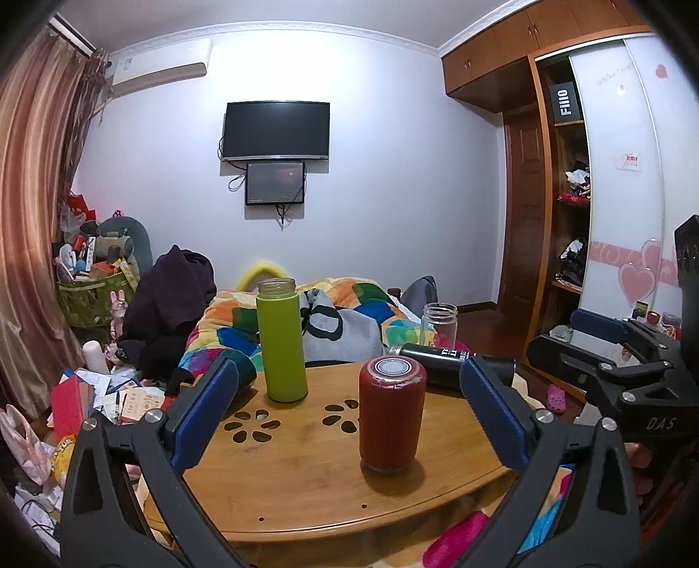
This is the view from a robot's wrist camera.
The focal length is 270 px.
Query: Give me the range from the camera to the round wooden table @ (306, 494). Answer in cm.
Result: Looks like 20.5 centimeters.
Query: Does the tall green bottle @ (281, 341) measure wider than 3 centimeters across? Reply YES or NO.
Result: YES.
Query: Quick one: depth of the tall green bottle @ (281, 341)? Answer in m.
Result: Depth: 0.355 meters.
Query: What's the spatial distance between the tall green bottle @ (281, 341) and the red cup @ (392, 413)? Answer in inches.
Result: 7.9 inches
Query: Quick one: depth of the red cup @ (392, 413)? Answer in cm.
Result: Close to 20.6 centimeters.
